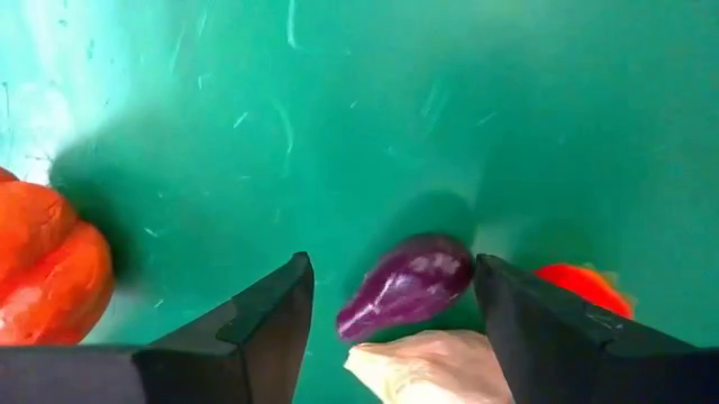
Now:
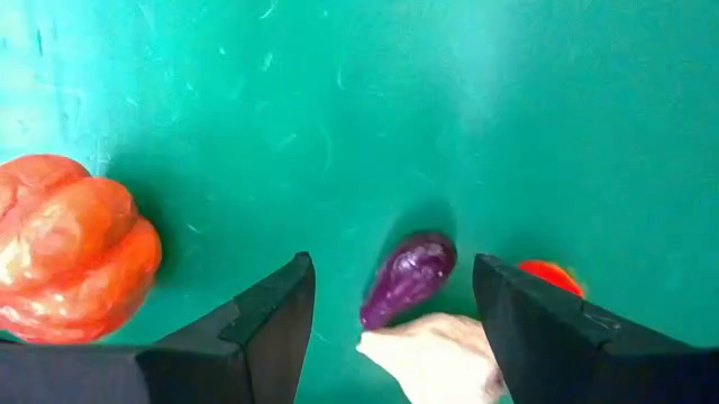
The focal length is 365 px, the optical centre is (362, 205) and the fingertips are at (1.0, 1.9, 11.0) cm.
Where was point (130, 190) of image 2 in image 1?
[69, 193]
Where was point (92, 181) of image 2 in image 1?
[9, 186]
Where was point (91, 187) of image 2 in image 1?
[6, 194]
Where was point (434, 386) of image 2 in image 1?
out of view
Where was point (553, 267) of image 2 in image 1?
[585, 272]
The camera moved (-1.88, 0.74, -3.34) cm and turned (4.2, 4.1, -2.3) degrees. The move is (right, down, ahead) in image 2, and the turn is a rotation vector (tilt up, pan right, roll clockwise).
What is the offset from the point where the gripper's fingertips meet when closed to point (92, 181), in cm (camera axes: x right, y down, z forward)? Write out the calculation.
Match in image 1: (9, 186)
Lens distortion: small
Without the rotation = (9, 186) rotated by (-4.2, -4.1, 2.3) degrees = (-44, 197)
Disparity in x = -44 - 92 = -136 px
Pixels from centre = -44 - 362 = -406 px
Depth = (focal length × move right - pixels from centre × move ahead) / disparity = (365 × (-1.88) - (-406) × (-3.34)) / (-136) = (-686.2 - 1356.04) / (-136) = -2042.24 / (-136) = 15.0 cm
Right of the camera = (x - centre x) × depth / focal length = (92 - 362) × 15.0 / 365 = -11.1 cm
Down from the camera = (y - centre y) × depth / focal length = (181 - 205) × 15.0 / 365 = -1.0 cm
From the fingertips = (right, down, depth) - fingertips = (-11.1, -1.0, 15.0) - (1.0, 1.9, 11.0) = (-12.1, -2.9, 4.0) cm
Between the fingers? no
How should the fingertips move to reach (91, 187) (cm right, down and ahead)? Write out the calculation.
Match in image 1: (6, 194)
Lens distortion: small
Without the rotation = (6, 194) rotated by (-4.2, -4.1, 2.3) degrees = (-48, 205)
Disparity in x = -48 - 91 = -139 px
Pixels from centre = -48 - 362 = -410 px
Depth = (focal length × move right - pixels from centre × move ahead) / disparity = (365 × (-1.88) - (-410) × (-3.34)) / (-139) = (-686.2 - 1369.4) / (-139) = -2055.6 / (-139) = 14.8 cm
Right of the camera = (x - centre x) × depth / focal length = (91 - 362) × 14.8 / 365 = -11.0 cm
Down from the camera = (y - centre y) × depth / focal length = (187 - 205) × 14.8 / 365 = -0.7 cm
From the fingertips = (right, down, depth) - fingertips = (-11.0, -0.7, 14.8) - (1.0, 1.9, 11.0) = (-12.0, -2.6, 3.8) cm
Between the fingers? no
